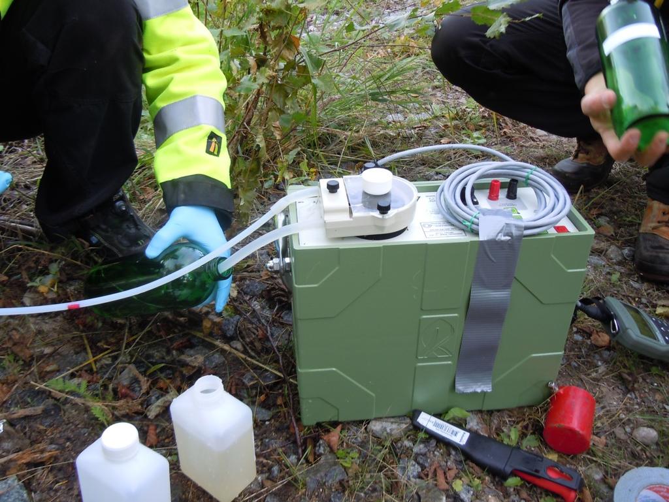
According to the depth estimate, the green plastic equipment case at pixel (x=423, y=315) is 1.19 metres from the camera.
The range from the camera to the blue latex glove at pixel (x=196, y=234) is 1.25 metres.
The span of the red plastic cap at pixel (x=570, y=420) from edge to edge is 0.07 metres.
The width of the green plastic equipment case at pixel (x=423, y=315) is 0.39 metres.
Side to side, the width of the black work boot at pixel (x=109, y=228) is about 0.10 metres.
